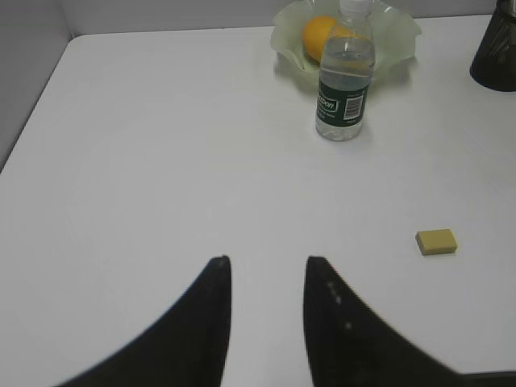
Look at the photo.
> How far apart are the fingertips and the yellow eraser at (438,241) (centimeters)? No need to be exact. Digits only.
32
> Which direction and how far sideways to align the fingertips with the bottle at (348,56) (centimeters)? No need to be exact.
9 right
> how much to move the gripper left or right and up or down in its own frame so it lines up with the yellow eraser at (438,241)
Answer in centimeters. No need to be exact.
17 right, 12 down
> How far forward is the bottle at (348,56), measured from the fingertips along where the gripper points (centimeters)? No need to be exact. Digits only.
34
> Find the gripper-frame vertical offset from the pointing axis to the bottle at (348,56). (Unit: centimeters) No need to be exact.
5 up
